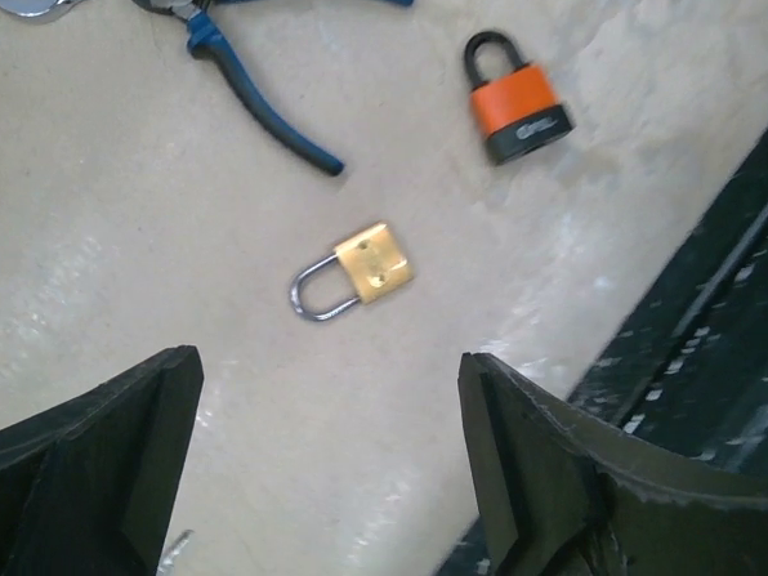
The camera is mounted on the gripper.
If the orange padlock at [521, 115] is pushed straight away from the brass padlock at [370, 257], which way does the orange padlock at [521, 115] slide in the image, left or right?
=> Right
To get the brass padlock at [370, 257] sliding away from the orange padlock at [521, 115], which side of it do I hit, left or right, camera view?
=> Right
